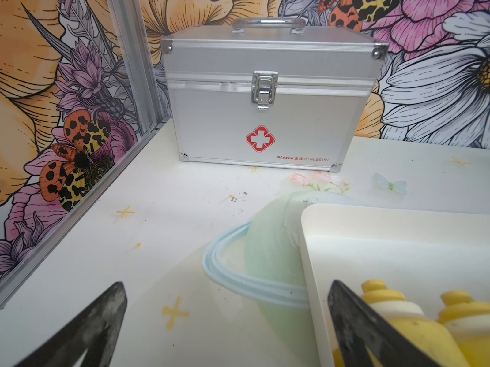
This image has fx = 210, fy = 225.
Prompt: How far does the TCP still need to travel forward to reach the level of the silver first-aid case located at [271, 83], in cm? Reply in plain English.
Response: The approach-axis offset between the TCP and the silver first-aid case located at [271, 83] is 19.9cm.

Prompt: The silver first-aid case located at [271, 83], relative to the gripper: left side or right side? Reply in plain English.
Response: The side of the gripper that the silver first-aid case located at [271, 83] is on is the right.

